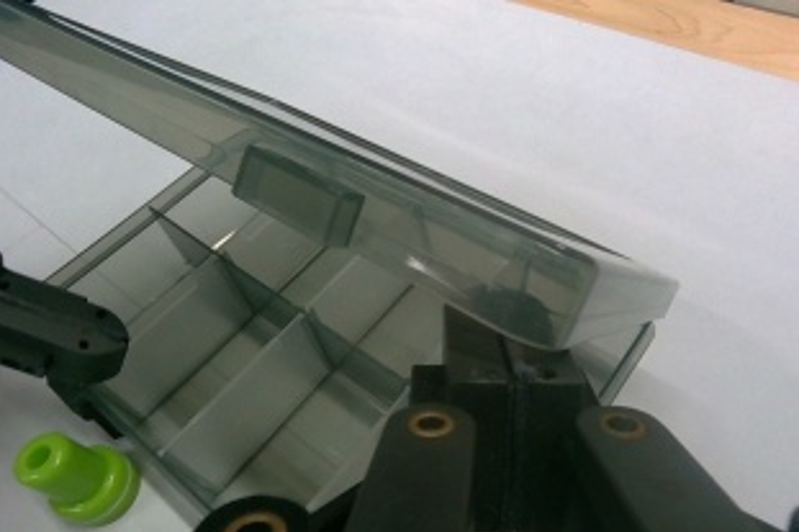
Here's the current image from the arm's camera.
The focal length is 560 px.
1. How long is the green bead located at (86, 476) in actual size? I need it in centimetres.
Roughly 3.9 cm.
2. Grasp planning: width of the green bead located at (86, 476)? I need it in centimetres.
Roughly 2.5 cm.
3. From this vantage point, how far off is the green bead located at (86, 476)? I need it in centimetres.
It's roughly 18.5 cm from the lens.
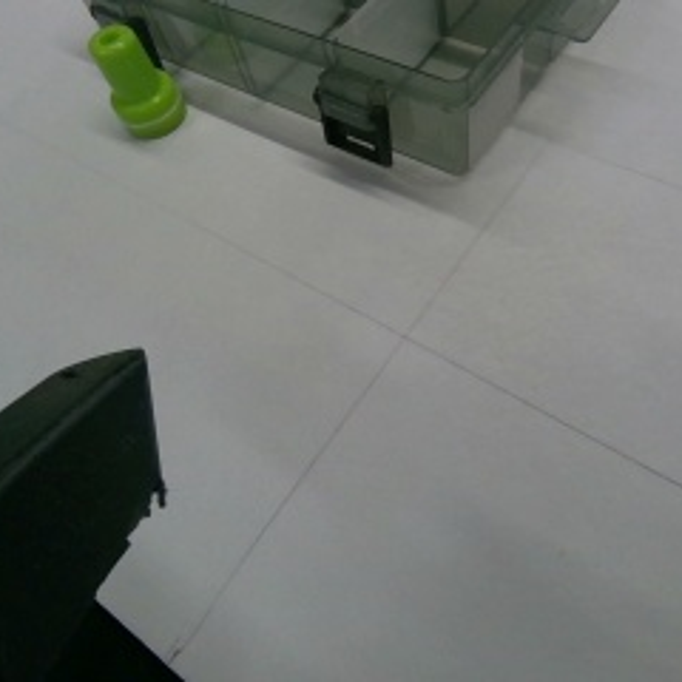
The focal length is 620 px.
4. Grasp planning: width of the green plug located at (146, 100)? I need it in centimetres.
Roughly 2.0 cm.
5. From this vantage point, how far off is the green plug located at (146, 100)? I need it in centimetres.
It's roughly 23.7 cm from the lens.
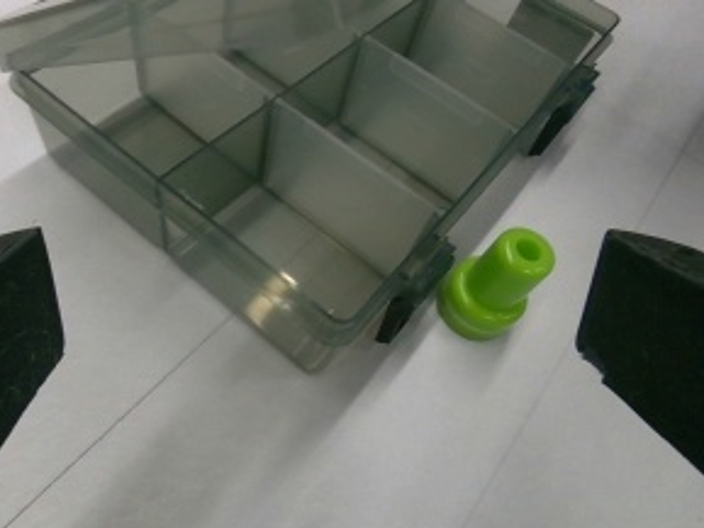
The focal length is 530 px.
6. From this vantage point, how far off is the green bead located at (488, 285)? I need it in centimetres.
It's roughly 16.2 cm from the lens.
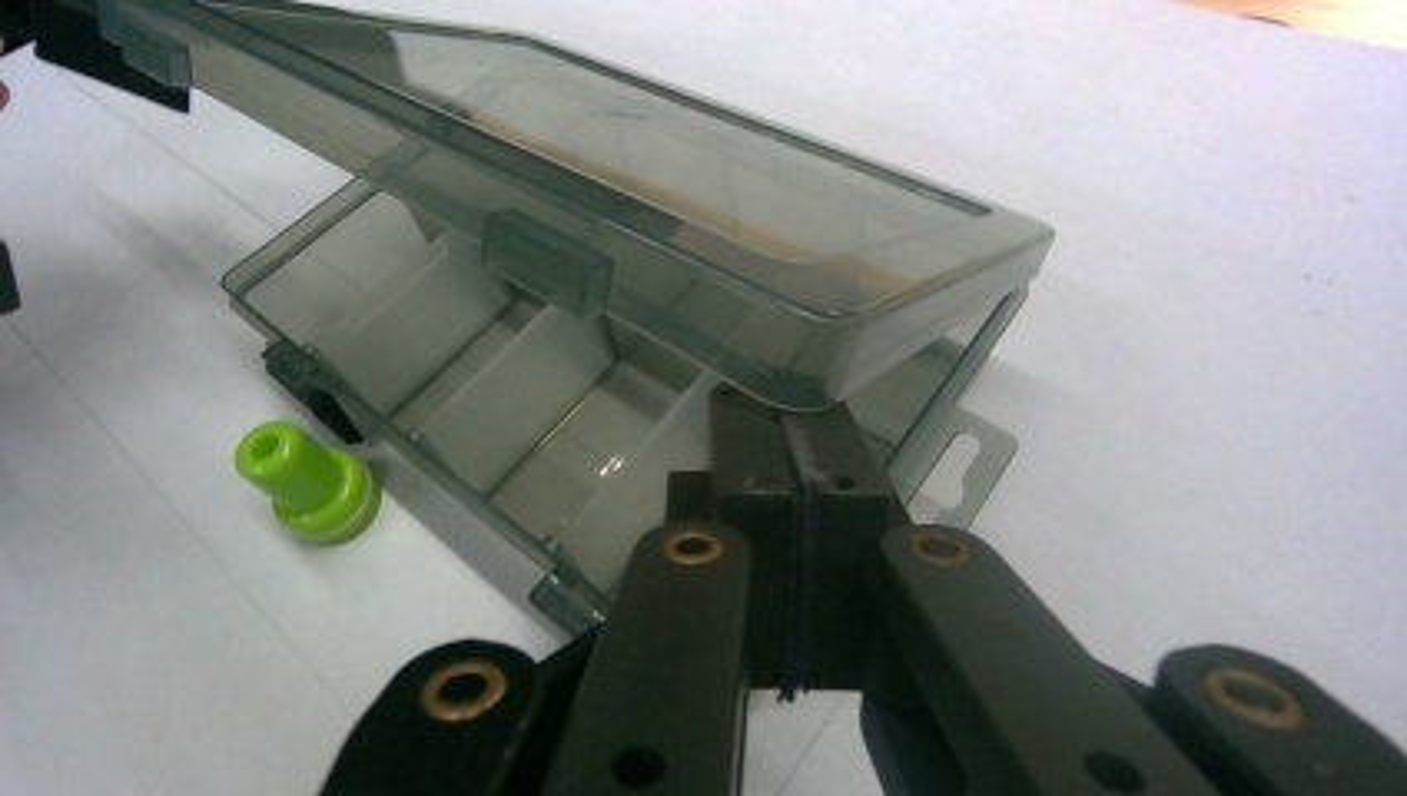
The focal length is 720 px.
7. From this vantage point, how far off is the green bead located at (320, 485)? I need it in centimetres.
It's roughly 19.6 cm from the lens.
